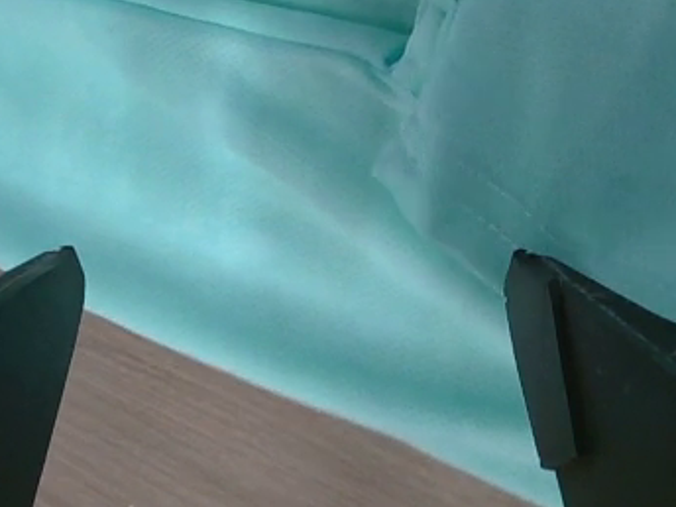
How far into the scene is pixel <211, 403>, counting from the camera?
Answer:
around 0.245 m
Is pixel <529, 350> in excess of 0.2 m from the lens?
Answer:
no
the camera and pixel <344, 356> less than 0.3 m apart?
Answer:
yes
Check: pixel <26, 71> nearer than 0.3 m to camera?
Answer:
yes
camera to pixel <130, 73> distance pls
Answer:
around 0.198 m
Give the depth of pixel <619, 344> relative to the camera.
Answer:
around 0.100 m
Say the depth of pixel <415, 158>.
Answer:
around 0.170 m
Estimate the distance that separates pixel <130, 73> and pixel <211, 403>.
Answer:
around 0.106 m
